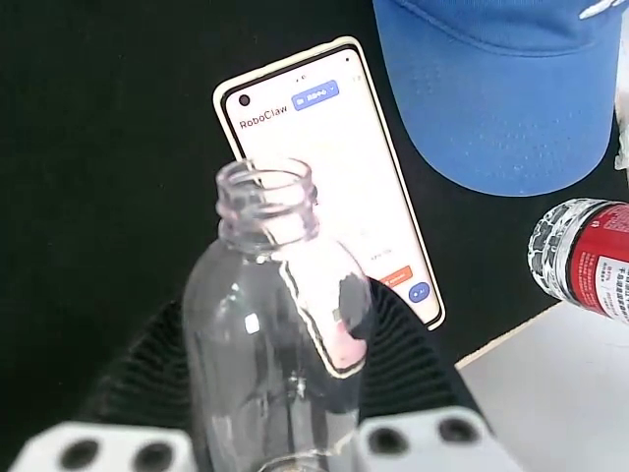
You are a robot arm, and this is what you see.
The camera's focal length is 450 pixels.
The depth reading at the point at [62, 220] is 19.6 cm.
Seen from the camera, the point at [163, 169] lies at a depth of 20.2 cm.
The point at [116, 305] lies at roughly 20.9 cm from the camera.
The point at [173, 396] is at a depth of 9.1 cm.
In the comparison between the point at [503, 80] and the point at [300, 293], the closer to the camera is the point at [300, 293].
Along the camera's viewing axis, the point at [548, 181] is 24.8 cm out.
